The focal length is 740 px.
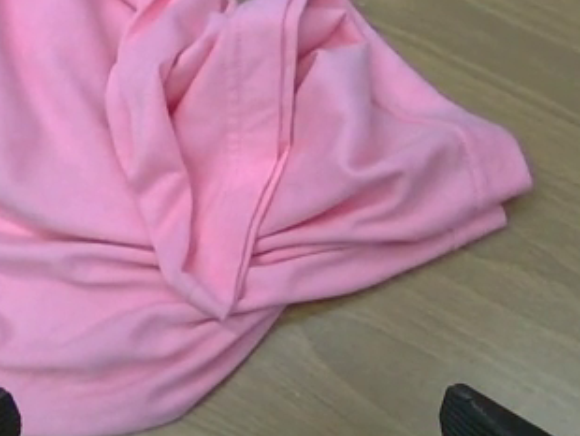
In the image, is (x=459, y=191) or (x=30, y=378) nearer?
(x=459, y=191)

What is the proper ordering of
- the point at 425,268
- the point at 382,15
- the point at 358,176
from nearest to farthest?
1. the point at 358,176
2. the point at 425,268
3. the point at 382,15

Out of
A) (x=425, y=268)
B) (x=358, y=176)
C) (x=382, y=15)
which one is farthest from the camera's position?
(x=382, y=15)

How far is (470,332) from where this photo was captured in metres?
0.285

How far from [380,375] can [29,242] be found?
160mm

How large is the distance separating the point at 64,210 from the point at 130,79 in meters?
0.060

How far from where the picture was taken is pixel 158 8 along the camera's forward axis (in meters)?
0.327

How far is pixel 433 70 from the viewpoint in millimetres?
320

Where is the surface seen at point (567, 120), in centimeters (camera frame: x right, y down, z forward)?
(11.1, -3.8, 30.4)

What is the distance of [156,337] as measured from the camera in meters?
0.288

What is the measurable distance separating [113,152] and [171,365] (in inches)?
3.76

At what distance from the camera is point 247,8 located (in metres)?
0.297

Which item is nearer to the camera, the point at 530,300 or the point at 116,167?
the point at 530,300

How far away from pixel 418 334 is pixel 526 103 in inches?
4.10

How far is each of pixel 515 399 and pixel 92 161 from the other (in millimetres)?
197

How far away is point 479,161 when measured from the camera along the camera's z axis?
28.6 centimetres

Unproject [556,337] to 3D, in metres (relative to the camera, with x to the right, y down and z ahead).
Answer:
(0.101, 0.046, 0.279)

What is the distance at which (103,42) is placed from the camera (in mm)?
329

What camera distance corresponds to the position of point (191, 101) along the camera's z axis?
0.981ft

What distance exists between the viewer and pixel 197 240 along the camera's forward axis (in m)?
0.292

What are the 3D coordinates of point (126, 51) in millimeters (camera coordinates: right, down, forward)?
(-69, -69, 313)

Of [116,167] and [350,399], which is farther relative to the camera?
[116,167]
